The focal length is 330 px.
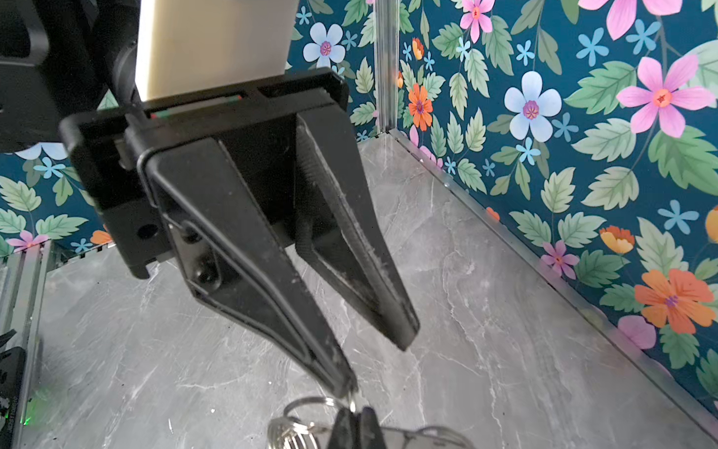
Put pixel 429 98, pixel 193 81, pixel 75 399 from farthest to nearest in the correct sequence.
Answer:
pixel 429 98, pixel 75 399, pixel 193 81

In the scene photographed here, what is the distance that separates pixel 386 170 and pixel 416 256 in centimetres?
21.4

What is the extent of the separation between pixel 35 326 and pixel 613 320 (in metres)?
0.847

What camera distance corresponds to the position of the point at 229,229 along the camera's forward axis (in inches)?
3.73

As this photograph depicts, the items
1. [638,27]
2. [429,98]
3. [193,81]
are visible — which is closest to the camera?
[193,81]

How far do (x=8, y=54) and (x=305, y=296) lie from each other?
0.172 meters

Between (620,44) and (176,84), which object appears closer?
(176,84)

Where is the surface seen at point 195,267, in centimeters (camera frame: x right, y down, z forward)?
(-6.1, 1.5, 12.4)

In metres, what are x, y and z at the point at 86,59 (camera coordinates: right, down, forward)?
(-0.131, -0.074, 0.159)

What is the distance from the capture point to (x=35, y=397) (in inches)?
16.97

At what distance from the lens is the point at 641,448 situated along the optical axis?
0.350 m

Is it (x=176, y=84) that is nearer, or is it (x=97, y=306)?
(x=176, y=84)

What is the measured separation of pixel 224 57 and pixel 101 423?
493 mm

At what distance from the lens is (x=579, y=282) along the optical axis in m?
0.486

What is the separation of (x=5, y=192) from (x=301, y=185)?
701mm

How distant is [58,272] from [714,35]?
0.901m

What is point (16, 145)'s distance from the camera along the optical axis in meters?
0.151

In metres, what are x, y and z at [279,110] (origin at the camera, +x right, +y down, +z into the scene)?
(-0.028, -0.038, 0.119)

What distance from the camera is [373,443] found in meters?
0.077

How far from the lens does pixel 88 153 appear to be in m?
0.100

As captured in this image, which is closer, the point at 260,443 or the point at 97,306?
the point at 260,443

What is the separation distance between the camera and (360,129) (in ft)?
2.690

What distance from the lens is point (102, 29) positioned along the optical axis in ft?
0.500
